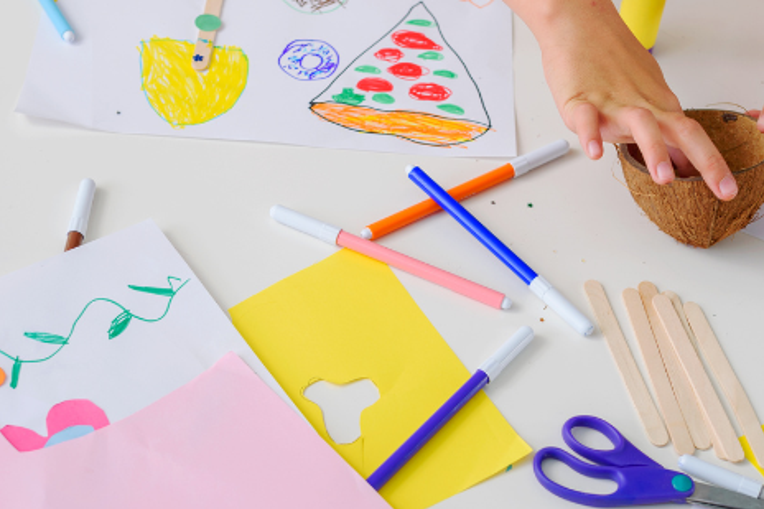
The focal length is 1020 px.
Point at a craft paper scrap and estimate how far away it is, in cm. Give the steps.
Pixel: (394, 358)
Opposite edges: (280, 282), (488, 478)
Size in the image = √((488 − 280)² + (478 − 282)²) = 286 px
True size ≈ 14.6 cm
Depth = focal length × true size ÷ size in the image = 1020 × 14.6 ÷ 286 = 52.1 cm
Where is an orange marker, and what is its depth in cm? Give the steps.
Pixel: (466, 188)
Opposite edges: (361, 234), (565, 145)
Size in the image = √((565 − 361)² + (234 − 145)²) = 223 px
True size ≈ 13.3 cm
Depth = focal length × true size ÷ size in the image = 1020 × 13.3 ÷ 223 = 60.8 cm
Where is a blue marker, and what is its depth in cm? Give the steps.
Pixel: (504, 252)
Opposite edges: (409, 168), (593, 331)
Size in the image = √((593 − 409)² + (331 − 168)²) = 246 px
True size ≈ 13.4 cm
Depth = focal length × true size ÷ size in the image = 1020 × 13.4 ÷ 246 = 55.6 cm
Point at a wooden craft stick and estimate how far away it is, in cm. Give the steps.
Pixel: (677, 373)
Opposite edges: (642, 284), (705, 448)
Size in the image = √((705 − 642)² + (448 − 284)²) = 176 px
True size ≈ 9.0 cm
Depth = focal length × true size ÷ size in the image = 1020 × 9.0 ÷ 176 = 52.2 cm
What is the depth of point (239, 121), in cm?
63.0
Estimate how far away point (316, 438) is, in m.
0.49
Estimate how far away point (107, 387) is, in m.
0.50
